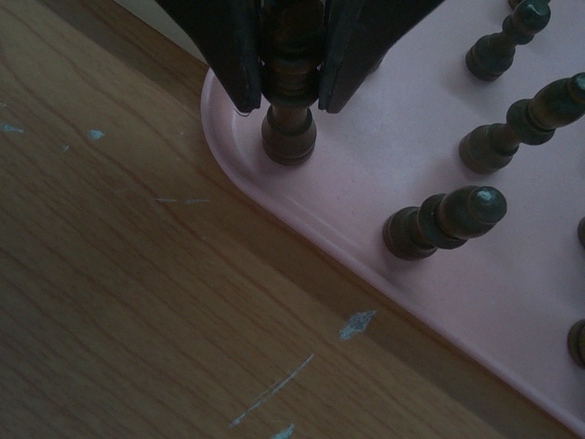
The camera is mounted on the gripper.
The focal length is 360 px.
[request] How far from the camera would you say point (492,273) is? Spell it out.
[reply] twelve centimetres
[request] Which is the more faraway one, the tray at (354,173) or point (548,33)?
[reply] point (548,33)
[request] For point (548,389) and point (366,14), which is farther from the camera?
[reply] point (548,389)
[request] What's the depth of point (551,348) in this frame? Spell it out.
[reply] eleven centimetres
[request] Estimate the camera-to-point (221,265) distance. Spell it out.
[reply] eleven centimetres
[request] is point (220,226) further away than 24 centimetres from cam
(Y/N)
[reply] N
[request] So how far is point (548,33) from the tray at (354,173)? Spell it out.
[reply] eleven centimetres
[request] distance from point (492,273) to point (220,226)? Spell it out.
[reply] nine centimetres
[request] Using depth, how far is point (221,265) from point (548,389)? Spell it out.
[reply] eleven centimetres
